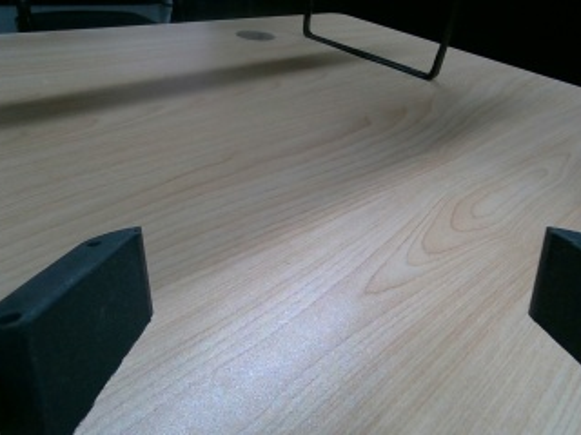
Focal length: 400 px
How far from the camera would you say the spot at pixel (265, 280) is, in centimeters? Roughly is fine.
24
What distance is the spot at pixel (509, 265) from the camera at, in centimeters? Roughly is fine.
27
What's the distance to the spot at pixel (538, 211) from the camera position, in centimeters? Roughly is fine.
33
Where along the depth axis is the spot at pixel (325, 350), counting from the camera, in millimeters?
202
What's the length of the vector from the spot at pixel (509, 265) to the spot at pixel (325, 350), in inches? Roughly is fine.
6
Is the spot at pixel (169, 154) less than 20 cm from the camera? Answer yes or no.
no
